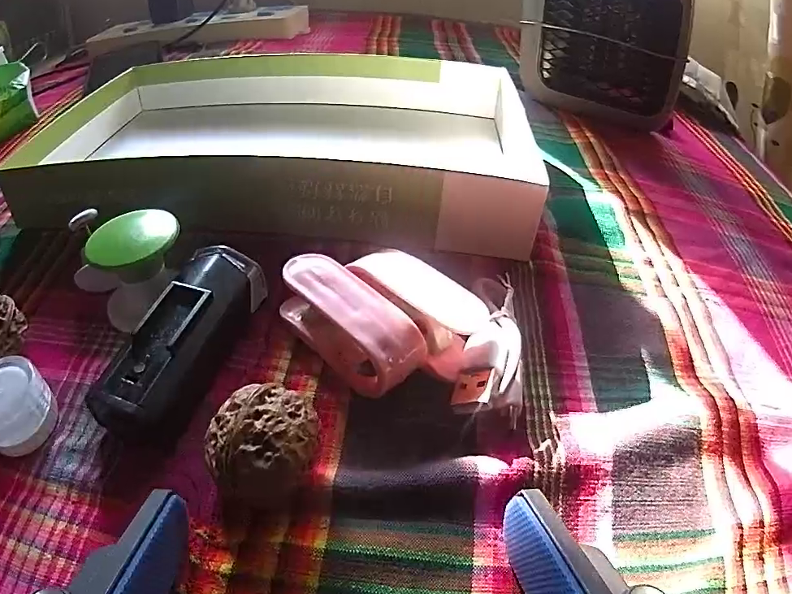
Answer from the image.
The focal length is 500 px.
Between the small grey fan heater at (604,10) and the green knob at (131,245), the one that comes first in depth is the green knob.
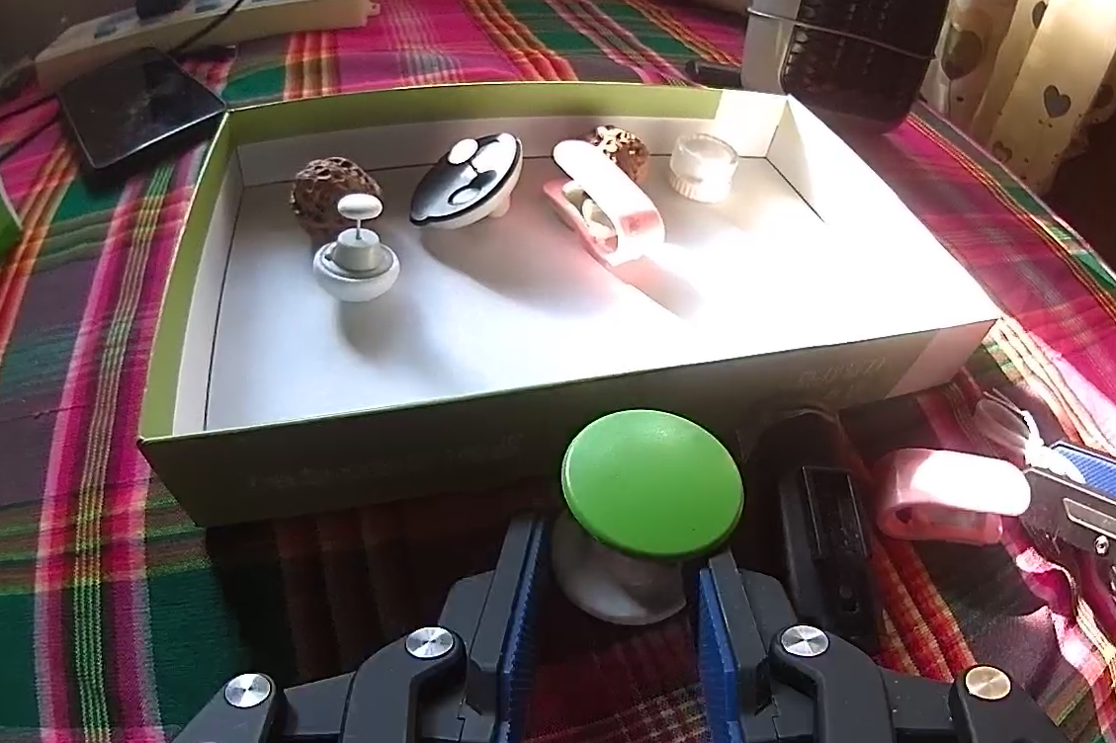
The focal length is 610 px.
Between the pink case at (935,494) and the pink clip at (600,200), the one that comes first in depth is the pink case.
